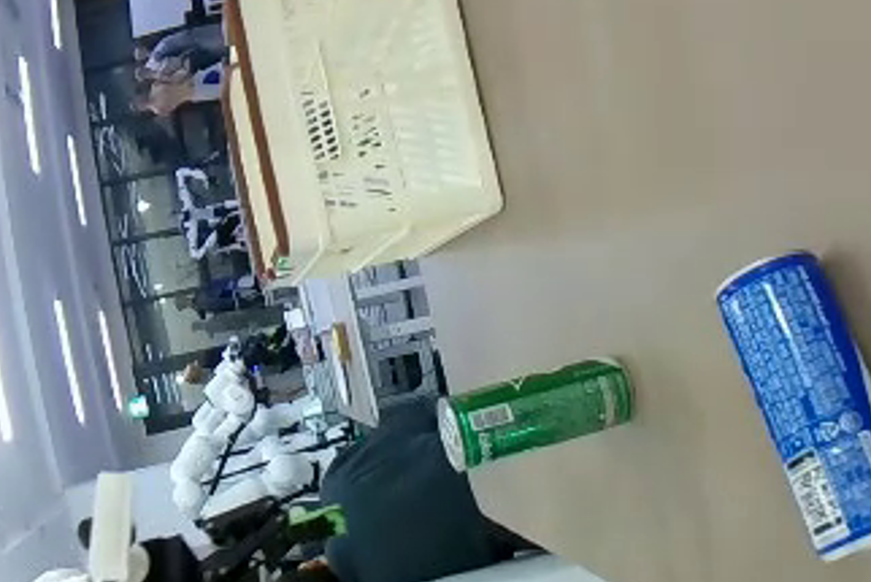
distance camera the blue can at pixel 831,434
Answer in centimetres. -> 39.8 centimetres.
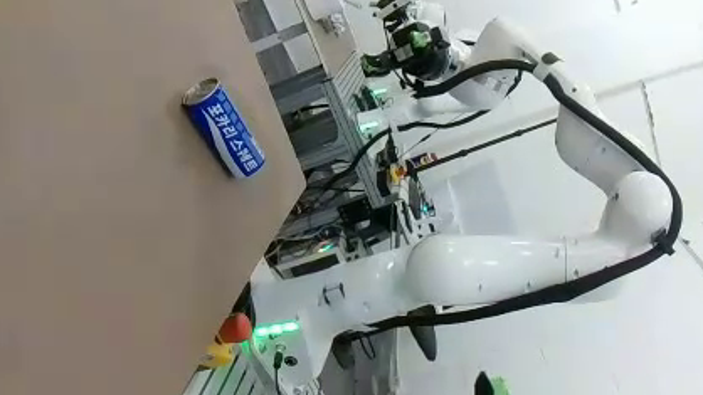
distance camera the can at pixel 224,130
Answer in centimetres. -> 74.7 centimetres.
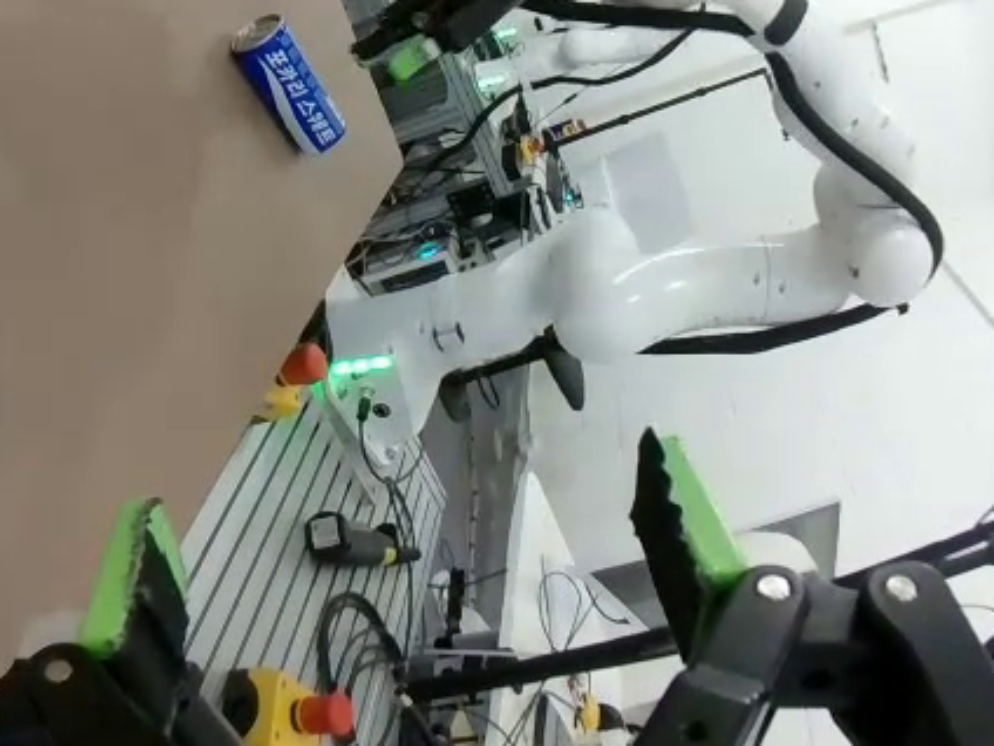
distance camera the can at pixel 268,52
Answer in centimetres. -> 71.8 centimetres.
